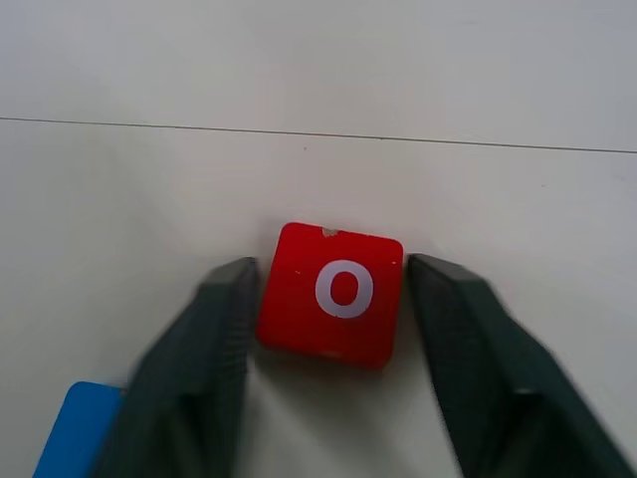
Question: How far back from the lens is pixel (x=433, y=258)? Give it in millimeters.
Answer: 107mm.

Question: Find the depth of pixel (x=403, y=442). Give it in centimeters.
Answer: 9.7cm.

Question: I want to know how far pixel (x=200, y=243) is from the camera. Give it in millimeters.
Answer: 121mm.

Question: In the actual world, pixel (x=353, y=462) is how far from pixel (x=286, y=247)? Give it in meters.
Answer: 0.057m.

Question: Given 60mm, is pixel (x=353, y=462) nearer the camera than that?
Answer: Nope.

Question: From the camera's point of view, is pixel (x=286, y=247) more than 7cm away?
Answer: Yep.

